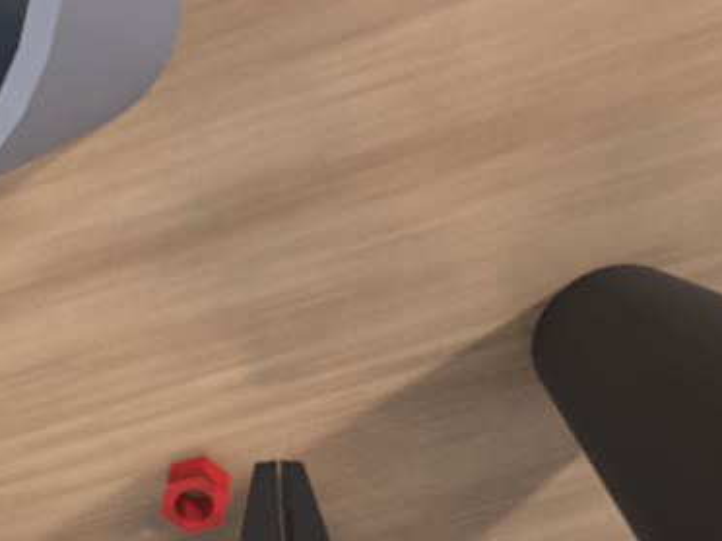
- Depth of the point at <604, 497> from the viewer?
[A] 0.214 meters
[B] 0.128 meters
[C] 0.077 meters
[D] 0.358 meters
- [A] 0.214 meters
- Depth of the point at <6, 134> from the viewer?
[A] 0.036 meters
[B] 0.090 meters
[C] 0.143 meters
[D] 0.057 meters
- [D] 0.057 meters
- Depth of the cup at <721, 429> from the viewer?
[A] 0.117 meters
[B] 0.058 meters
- [A] 0.117 meters
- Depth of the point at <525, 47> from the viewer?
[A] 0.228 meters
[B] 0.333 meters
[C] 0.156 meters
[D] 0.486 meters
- [C] 0.156 meters
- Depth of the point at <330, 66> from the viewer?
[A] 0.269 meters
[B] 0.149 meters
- [B] 0.149 meters
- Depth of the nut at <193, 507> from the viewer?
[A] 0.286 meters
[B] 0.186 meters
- [B] 0.186 meters
